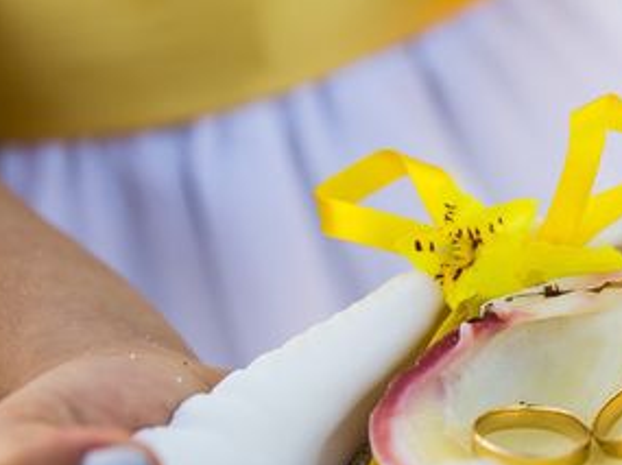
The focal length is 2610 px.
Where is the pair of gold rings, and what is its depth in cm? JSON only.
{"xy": [596, 428], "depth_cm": 47.0}
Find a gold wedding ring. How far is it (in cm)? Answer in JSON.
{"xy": [533, 424], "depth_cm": 47.1}
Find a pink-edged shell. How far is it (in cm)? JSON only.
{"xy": [590, 370], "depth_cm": 49.3}
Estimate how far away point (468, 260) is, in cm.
49.1
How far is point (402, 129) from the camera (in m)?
0.576
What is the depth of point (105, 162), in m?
0.564
